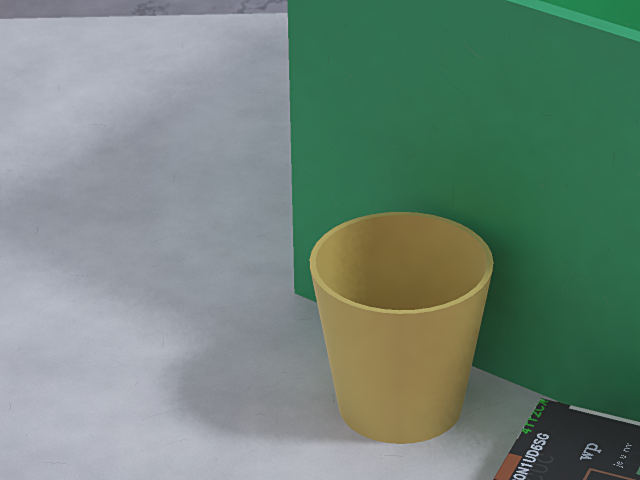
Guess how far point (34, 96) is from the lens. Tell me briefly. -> 147.2 centimeters.
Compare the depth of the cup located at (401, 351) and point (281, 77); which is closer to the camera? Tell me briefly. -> The closer one is the cup located at (401, 351).
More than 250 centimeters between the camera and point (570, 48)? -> no
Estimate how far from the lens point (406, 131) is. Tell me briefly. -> Somewhere near 117.5 centimeters.
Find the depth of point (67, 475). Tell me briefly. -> It's roughly 115.2 centimeters from the lens.
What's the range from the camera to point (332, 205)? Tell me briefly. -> Somewhere near 123.2 centimeters.
